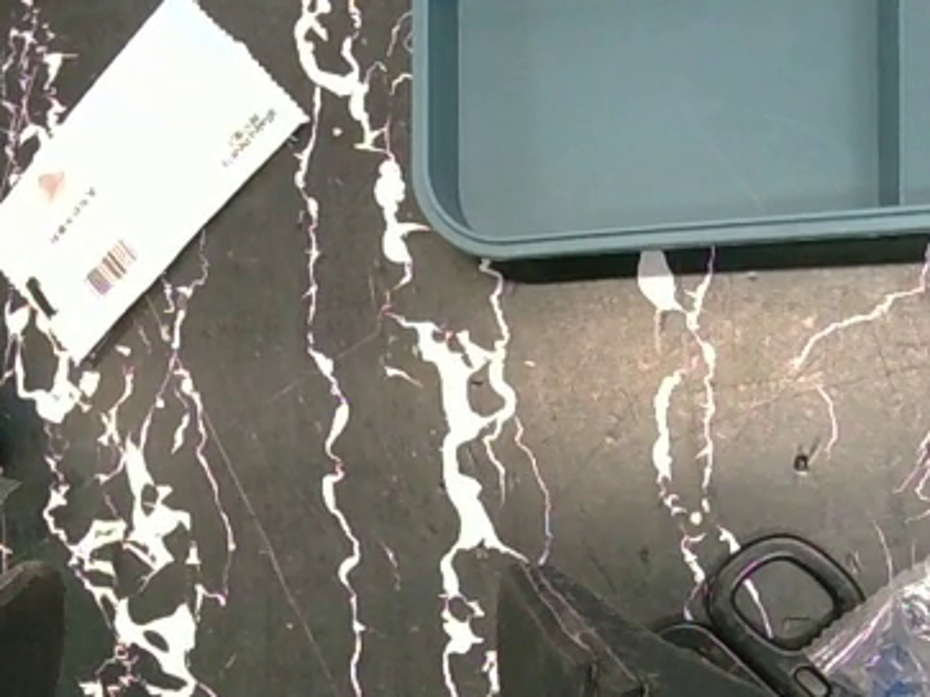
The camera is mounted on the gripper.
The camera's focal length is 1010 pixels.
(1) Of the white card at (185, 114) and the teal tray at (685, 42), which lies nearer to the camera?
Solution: The teal tray
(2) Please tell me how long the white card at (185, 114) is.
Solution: Approx. 10.1cm
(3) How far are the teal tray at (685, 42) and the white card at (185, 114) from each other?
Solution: Approx. 13.9cm
